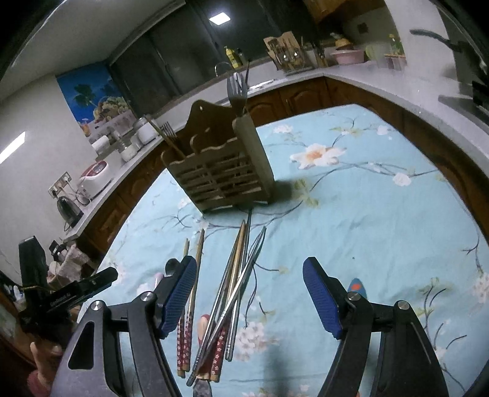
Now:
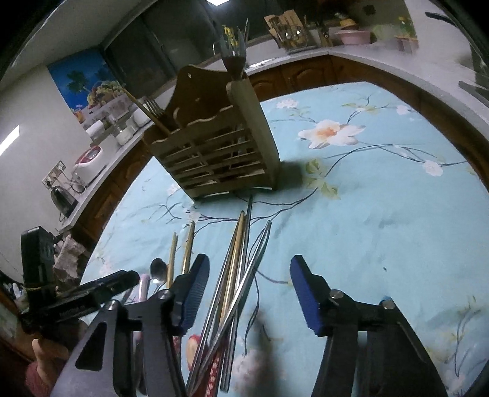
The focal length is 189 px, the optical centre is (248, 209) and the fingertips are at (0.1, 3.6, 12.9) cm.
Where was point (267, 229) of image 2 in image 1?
[263, 233]
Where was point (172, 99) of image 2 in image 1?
[186, 127]
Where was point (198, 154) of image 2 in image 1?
[208, 174]
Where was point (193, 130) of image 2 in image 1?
[205, 155]
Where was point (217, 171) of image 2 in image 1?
[223, 188]
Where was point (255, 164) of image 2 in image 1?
[254, 183]
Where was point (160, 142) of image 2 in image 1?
[177, 163]
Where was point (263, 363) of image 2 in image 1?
[260, 332]
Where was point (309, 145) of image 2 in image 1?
[299, 166]
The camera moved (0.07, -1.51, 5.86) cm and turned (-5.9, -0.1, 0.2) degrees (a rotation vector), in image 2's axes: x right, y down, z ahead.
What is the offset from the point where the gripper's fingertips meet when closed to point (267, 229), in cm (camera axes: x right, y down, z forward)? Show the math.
Match in image 1: (263, 233)
Lens distortion: small
Corrected for the turn = (263, 233) rotated by (5.9, 0.1, -0.2) degrees = (263, 213)
Parallax in y = 213 − 229 = -16 px
Pixels from centre = 213 − 209 = 4 px
Depth = (focal length × move down − pixels from centre × move ahead) / parallax = (189 × (-1.51) − 4 × 5.86) / (-16) = (-285.39 − 23.44) / (-16) = -308.83 / (-16) = 19.3 cm
Right of the camera = (x − centre x) × depth / focal length = (267 − 248) × 19.3 / 189 = 1.9 cm
Down from the camera = (y − centre y) × depth / focal length = (229 − 209) × 19.3 / 189 = 2.0 cm
From the fingertips = (right, down, depth) − fingertips = (1.9, 2.0, 19.3) − (0.1, 3.6, 12.9) = (1.8, -1.6, 6.4) cm
Would the fingertips close on that exact spot? no
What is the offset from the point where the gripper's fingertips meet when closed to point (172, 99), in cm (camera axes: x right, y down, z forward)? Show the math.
Match in image 1: (186, 127)
Lens distortion: too large to triangulate
Depth ≈ 22.5 cm
Right of the camera ≈ -11.0 cm
Down from the camera ≈ -16.0 cm
From the fingertips = (right, down, depth) − fingertips = (-11.0, -16.0, 22.5) − (0.1, 3.6, 12.9) = (-11.1, -19.6, 9.6) cm
Would the fingertips close on that exact spot? no
